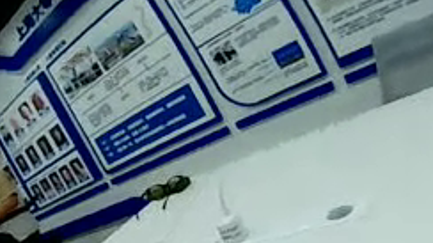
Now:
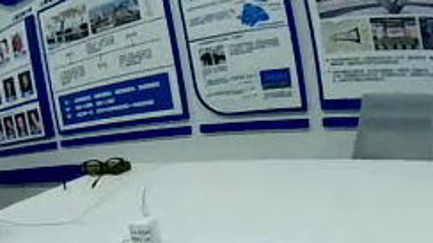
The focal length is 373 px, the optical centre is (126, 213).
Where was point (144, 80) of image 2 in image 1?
[169, 98]
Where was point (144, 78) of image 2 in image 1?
[169, 96]
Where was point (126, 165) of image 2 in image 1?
[186, 180]
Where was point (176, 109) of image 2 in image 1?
[208, 114]
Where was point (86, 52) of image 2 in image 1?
[105, 89]
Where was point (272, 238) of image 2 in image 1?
[343, 197]
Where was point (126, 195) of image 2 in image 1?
[201, 204]
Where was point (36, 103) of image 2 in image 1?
[75, 152]
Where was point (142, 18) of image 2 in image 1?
[146, 40]
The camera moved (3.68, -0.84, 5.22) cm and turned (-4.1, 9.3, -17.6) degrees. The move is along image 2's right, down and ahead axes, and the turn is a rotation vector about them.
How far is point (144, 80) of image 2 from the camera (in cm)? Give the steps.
Match in image 1: (169, 98)
Lens distortion: too large to triangulate
Depth by eye ≈ 238.4 cm
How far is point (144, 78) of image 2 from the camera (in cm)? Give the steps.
Match in image 1: (169, 96)
Lens distortion: too large to triangulate
Depth by eye ≈ 238.0 cm
